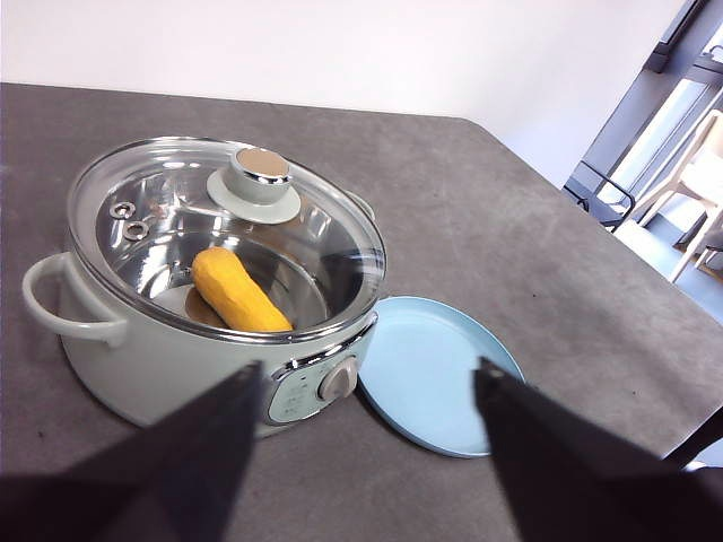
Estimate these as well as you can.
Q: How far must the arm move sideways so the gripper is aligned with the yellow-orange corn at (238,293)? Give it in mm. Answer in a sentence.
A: Seen from the wrist camera, the yellow-orange corn at (238,293) is offset from the fingertips by 105 mm left.
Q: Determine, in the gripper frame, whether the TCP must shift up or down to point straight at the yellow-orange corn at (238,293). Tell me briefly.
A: It's down.
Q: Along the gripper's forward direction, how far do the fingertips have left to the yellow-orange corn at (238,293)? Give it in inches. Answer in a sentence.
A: In the gripper's forward direction, the gap from the tips to the yellow-orange corn at (238,293) measures 10.4 in.
